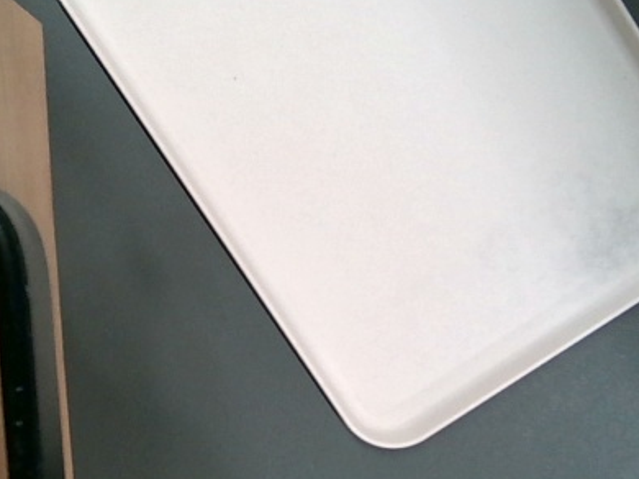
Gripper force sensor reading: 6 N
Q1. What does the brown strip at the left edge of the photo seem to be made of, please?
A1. It seems to be made of wood.

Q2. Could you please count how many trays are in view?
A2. There is one tray in view.

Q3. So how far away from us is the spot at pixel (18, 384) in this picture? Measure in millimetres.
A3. 112 mm

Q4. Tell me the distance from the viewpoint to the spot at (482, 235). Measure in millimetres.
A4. 391 mm

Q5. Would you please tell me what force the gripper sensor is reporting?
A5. 6 N

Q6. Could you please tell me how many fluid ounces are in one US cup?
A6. 8 US fluid ounces

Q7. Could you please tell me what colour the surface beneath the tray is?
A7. The surface beneath the tray is dark grey.

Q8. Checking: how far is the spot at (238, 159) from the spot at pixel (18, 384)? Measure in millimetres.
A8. 281 mm

